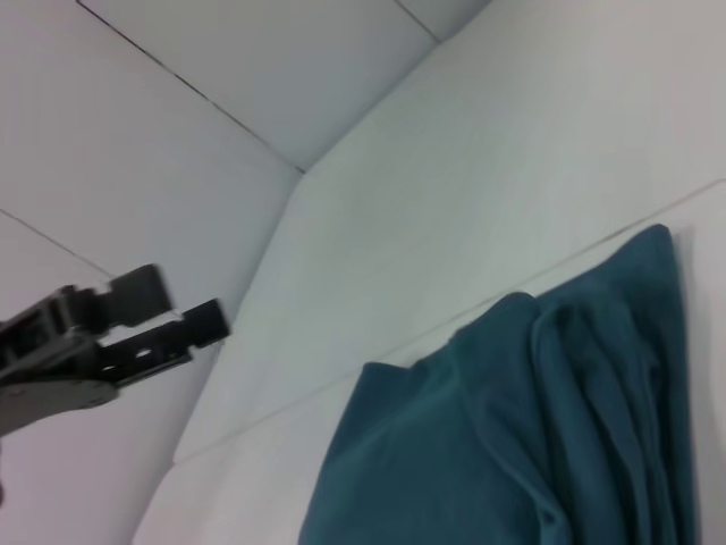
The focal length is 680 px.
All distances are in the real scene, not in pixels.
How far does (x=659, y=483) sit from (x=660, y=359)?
0.210ft

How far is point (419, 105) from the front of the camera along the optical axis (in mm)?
976

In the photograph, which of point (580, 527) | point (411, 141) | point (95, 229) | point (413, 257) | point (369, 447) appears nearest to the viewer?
point (580, 527)

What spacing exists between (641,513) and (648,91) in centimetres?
31.9

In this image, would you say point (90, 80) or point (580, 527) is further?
point (90, 80)

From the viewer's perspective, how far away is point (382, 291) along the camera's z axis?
2.224 ft

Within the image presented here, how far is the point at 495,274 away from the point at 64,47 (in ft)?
2.93

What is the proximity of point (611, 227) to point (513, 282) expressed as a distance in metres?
0.08

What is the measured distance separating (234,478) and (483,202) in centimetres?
37.6

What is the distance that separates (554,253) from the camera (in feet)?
1.54

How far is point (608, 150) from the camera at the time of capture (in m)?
0.49

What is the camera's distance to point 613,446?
0.32 meters

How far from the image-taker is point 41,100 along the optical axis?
1.05m

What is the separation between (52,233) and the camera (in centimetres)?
99.3

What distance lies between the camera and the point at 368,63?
1111 millimetres

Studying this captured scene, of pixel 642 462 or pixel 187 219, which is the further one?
pixel 187 219

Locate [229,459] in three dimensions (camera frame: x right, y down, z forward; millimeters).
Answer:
(-152, 200, 754)

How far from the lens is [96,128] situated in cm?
108.9

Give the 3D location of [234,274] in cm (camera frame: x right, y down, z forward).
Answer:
(-22.8, -0.2, 115.7)

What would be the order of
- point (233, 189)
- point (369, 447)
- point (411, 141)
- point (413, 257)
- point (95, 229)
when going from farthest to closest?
point (233, 189), point (95, 229), point (411, 141), point (413, 257), point (369, 447)

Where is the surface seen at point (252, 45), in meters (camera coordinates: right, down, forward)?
(-0.191, -0.374, 1.127)

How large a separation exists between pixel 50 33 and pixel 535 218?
912 millimetres

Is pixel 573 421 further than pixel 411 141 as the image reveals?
No
